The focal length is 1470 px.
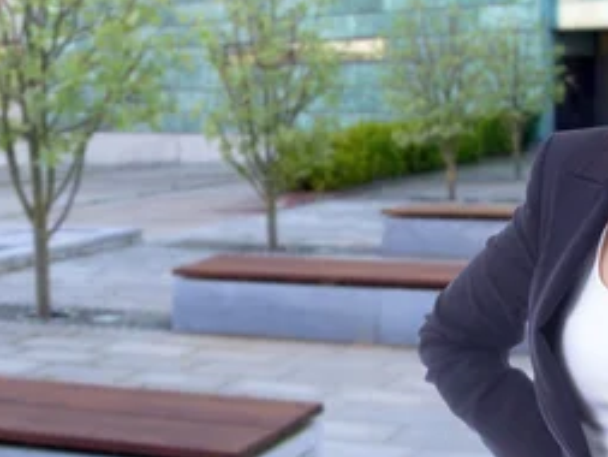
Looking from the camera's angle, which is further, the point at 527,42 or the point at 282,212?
the point at 527,42

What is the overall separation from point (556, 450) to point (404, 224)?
14.0m

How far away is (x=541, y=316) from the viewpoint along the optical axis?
201 centimetres

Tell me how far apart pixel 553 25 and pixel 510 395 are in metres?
30.8

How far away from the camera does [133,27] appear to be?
41.7 ft

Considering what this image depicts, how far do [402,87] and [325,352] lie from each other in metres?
13.4

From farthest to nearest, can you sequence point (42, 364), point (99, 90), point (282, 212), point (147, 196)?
point (147, 196)
point (282, 212)
point (99, 90)
point (42, 364)

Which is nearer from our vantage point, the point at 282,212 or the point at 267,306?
the point at 267,306

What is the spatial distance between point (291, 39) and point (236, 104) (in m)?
1.11

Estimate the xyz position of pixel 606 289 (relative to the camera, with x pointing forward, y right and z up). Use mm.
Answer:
(1996, 413, -84)

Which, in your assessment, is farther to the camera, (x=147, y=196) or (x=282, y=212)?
(x=147, y=196)

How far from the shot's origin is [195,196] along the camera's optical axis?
87.8ft

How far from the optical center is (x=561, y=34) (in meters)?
32.7

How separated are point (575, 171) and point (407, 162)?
1038 inches

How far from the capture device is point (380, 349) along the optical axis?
10922mm

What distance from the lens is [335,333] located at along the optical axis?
11.2 m

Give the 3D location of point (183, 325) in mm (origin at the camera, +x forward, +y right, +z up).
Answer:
(11826, -964, -782)

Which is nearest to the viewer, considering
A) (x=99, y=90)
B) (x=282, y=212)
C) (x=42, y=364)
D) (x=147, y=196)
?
(x=42, y=364)

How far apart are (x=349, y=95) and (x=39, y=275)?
23.0 metres

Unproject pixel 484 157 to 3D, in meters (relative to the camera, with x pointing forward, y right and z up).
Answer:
(32.36, 3.97, 1.56)

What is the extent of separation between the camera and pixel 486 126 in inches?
1250

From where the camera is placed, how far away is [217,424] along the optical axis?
630 cm

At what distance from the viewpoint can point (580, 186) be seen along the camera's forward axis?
2148 mm
